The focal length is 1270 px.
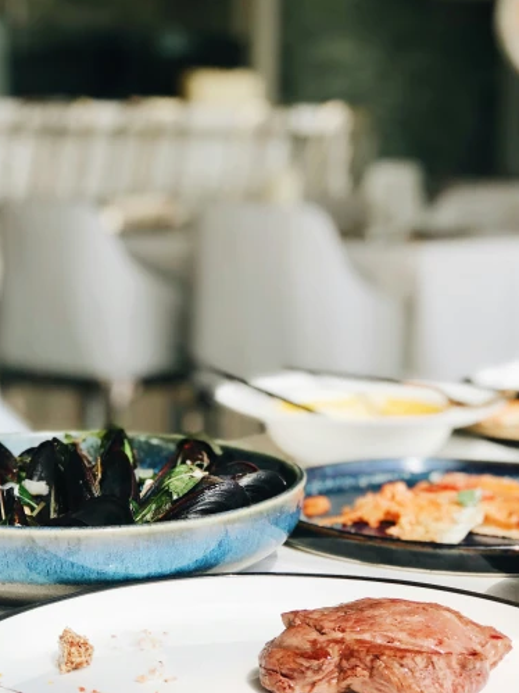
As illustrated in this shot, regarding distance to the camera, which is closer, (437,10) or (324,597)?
(324,597)

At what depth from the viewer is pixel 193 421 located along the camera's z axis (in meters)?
3.90

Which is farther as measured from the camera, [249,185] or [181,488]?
[249,185]

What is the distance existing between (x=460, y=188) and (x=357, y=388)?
4587mm

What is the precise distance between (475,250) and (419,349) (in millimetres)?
288

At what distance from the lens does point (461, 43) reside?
11.3m

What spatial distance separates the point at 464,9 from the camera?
11.3 m

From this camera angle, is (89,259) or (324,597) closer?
(324,597)

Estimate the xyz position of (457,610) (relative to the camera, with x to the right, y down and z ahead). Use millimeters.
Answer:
(97, 129, 620)

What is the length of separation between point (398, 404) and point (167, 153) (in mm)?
5565

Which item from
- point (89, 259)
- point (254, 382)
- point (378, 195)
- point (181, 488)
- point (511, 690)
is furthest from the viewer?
point (378, 195)

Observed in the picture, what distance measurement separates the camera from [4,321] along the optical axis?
365 centimetres

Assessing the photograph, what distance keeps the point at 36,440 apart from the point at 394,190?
18.5 feet

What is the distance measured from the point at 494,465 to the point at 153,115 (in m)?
5.54

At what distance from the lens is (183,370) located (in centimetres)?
358

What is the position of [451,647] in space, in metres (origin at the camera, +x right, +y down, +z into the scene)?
(0.08, 0.13, 0.54)

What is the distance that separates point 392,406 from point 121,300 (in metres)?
2.39

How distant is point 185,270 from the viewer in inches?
143

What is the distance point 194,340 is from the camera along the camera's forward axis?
3418 millimetres

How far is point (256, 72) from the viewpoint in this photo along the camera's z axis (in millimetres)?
9718

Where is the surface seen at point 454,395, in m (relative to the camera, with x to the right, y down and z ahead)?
(0.17, 0.04, 1.14)

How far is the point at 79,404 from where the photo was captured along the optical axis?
3688mm

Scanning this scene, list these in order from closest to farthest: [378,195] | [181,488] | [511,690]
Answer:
[511,690] < [181,488] < [378,195]
